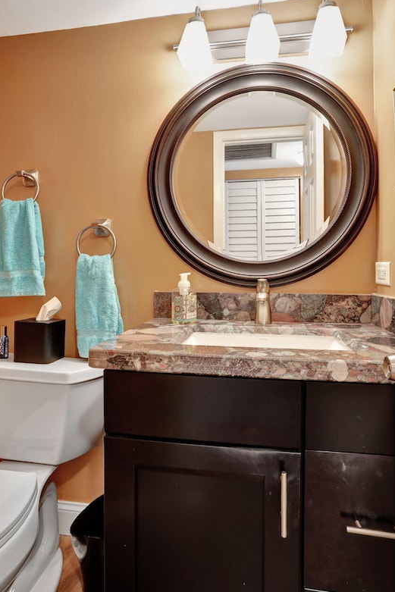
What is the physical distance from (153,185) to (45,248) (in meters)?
0.56

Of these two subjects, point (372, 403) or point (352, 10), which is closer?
point (372, 403)

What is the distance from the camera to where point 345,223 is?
1435mm

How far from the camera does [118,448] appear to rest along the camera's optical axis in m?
0.97

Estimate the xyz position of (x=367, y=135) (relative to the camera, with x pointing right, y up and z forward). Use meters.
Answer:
(0.61, 0.58, 1.41)

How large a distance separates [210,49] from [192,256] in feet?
2.61

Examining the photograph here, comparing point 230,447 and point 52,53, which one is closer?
point 230,447

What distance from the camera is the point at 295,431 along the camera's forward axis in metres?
0.89

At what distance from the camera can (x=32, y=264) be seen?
5.25 feet

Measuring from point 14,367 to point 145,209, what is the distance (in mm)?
780

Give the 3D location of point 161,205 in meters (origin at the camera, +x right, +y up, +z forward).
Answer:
(-0.15, 0.36, 1.55)

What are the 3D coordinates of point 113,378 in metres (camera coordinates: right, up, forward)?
(-0.20, -0.20, 0.97)

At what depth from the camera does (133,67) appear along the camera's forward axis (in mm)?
1574

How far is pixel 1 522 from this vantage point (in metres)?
1.04

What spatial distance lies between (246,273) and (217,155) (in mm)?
471

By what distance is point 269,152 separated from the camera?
4.79 ft

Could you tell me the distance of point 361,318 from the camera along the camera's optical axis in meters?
1.44

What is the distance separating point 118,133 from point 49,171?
0.35 metres

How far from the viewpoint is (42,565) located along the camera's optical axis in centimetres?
146

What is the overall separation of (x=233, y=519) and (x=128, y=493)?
0.26 meters
